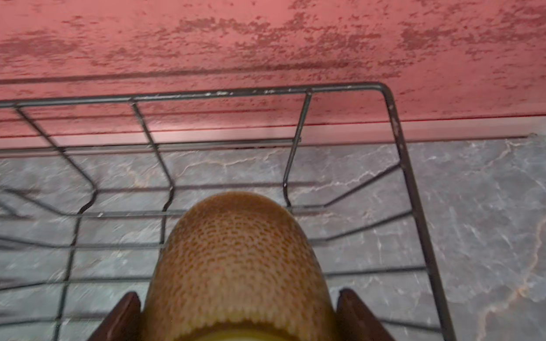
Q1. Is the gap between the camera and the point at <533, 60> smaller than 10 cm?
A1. Nope

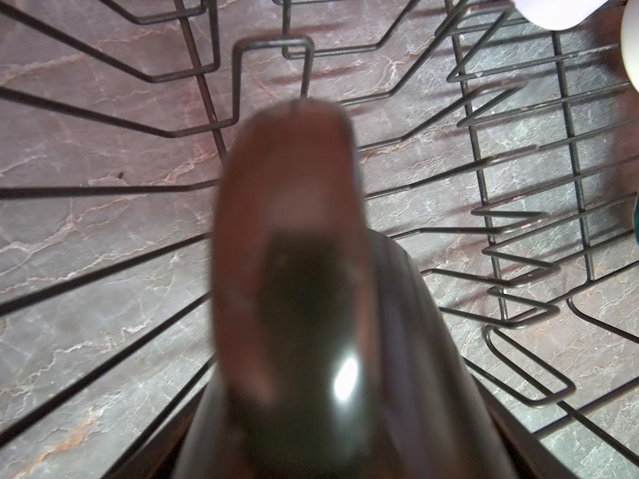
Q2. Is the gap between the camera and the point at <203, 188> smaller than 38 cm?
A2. Yep

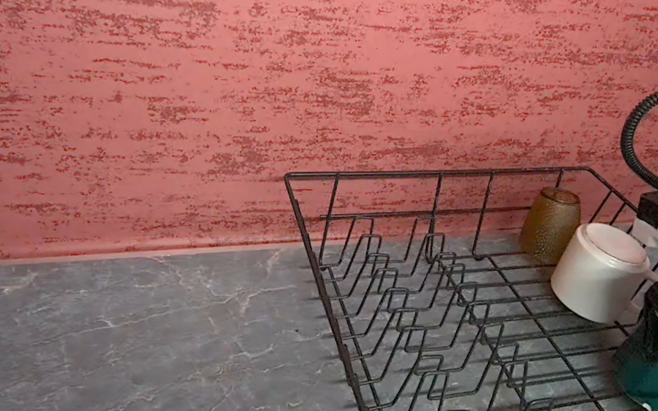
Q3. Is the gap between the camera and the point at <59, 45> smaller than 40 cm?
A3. Nope

